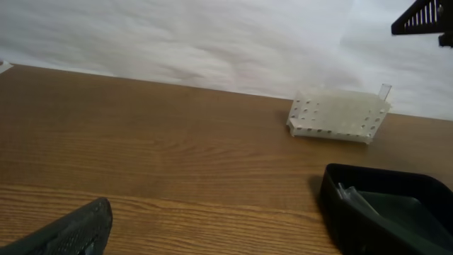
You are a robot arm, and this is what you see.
In the pointing direction, the distance still to close between the jaws and the perforated white rack at <333, 113> is 0.37 meters.
Compared with the jaws, the perforated white rack at <333, 113> is off to the right.
